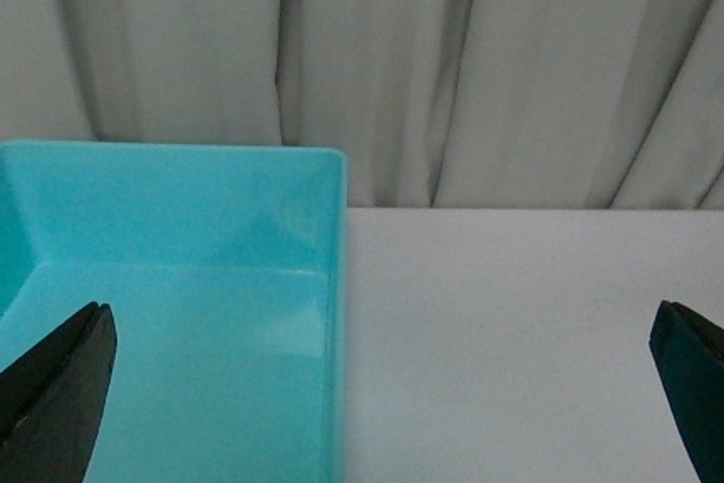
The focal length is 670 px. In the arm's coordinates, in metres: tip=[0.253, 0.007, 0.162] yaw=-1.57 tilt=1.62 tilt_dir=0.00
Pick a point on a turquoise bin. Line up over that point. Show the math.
Turquoise bin: at (29, 259)
Going straight down, the gripper lands: below the image
Offset right in the image ≈ -0.208 m
Offset up in the image ≈ 0.320 m
Image right, in the arm's axes = (cos(yaw), sin(yaw)) = (cos(-1.57), sin(-1.57)) = (0.001, -1.000)
Image up, in the arm's axes = (-sin(yaw), cos(yaw)) = (1.000, 0.001)
Move = offset right * image right + offset up * image up = -0.208 * (0.001, -1.000) + 0.320 * (1.000, 0.001) = (0.320, 0.208) m
Goal = tip + move = (0.253, 0.007) + (0.320, 0.208) = (0.573, 0.215) m
Length of the move = sqrt(0.320^2 + 0.208^2) = 0.382 m
Lined up already (within 0.02 m)? 0.382 >= 0.02, so no
